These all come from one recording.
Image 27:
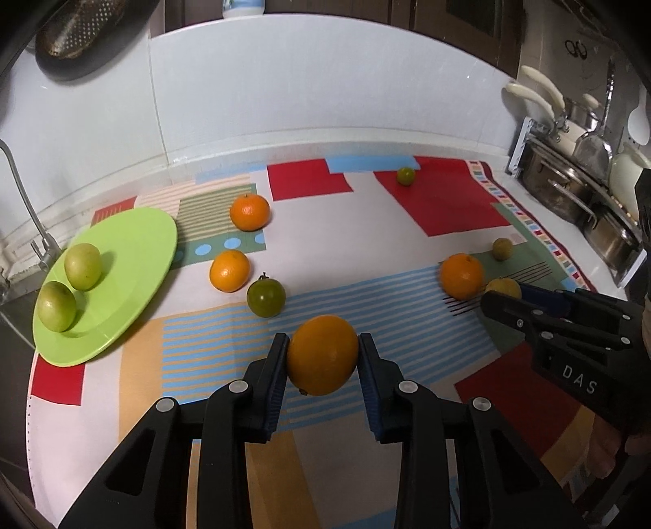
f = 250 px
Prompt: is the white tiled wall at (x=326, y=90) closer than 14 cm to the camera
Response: No

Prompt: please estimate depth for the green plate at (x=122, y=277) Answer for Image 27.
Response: 19.4 cm

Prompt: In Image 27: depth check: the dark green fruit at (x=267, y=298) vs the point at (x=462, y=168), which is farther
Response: The point at (x=462, y=168)

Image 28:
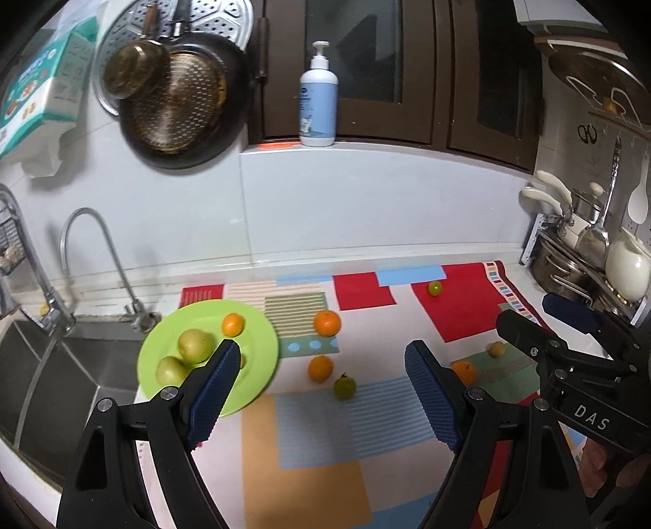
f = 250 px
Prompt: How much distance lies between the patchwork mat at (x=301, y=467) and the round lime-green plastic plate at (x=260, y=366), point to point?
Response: 14.2 cm

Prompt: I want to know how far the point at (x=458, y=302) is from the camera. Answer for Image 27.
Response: 19.4 cm

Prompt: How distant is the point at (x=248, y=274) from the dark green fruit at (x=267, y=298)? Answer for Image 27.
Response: 3.7 cm

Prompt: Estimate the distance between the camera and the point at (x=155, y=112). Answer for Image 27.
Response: 22.8 cm

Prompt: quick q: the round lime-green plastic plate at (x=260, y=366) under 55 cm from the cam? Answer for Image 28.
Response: Yes

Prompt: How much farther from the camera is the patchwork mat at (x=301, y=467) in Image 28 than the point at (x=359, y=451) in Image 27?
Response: 9.1 cm

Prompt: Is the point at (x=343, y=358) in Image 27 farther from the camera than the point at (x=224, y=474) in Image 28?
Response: No

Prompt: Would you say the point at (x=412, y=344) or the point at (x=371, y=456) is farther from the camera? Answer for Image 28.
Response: The point at (x=371, y=456)

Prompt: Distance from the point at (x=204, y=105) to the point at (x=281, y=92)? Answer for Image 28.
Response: 15.8 cm

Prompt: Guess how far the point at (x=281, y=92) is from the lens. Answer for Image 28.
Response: 34.5 cm

